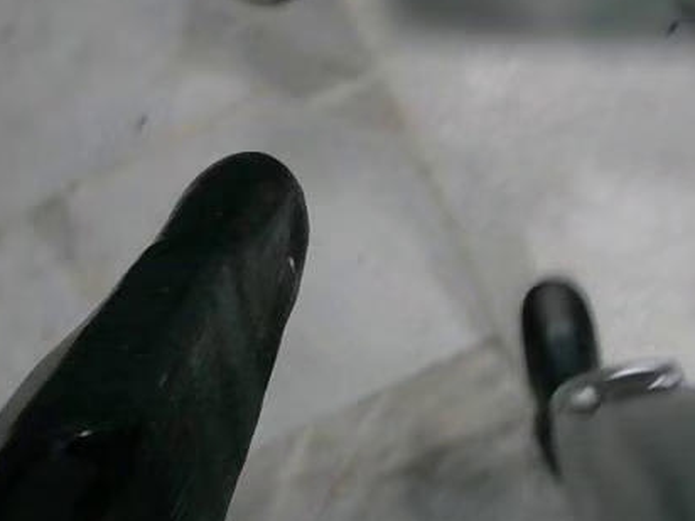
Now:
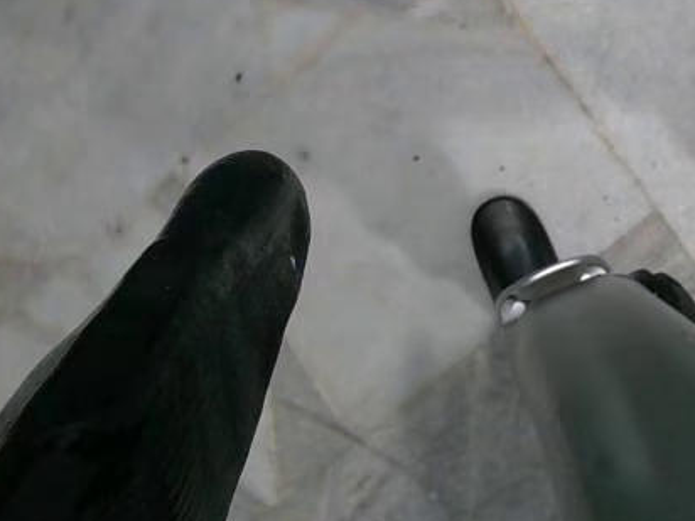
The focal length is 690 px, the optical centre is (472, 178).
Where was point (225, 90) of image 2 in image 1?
[126, 131]
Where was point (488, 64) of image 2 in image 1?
[370, 162]
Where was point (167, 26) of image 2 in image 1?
[90, 63]
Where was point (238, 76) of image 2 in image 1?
[142, 122]
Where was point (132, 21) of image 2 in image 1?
[60, 51]
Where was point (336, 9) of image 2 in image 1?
[245, 82]
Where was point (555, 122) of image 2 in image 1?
[420, 228]
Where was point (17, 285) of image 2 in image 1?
out of view
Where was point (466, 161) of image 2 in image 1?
[329, 246]
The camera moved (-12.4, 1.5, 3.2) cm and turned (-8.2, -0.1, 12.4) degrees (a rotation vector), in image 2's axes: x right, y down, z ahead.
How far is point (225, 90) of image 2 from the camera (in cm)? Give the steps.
In image 1: (126, 131)
Lens distortion: small
With the camera's turn undone = (126, 131) rotated by (8.2, 0.1, -12.4) degrees = (111, 108)
Shift in x = 111 - 225 = -114 px
Pixels from centre = 111 - 472 = -361 px
Depth = (focal length * move right - pixels from centre * move ahead) / shift = (690 * (-12.4) - (-361) * 3.2) / (-114) = (-8556 - (-1155.2)) / (-114) = -7400.8 / (-114) = 64.9 cm
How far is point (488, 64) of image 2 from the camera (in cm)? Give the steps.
In image 1: (370, 162)
Lens distortion: small
With the camera's turn undone = (370, 162) rotated by (8.2, 0.1, -12.4) degrees = (358, 86)
Shift in x = 358 - 488 = -130 px
Pixels from centre = 358 - 472 = -114 px
Depth = (focal length * move right - pixels from centre * move ahead) / shift = (690 * (-12.4) - (-114) * 3.2) / (-130) = (-8556 - (-364.8)) / (-130) = -8191.2 / (-130) = 63.0 cm
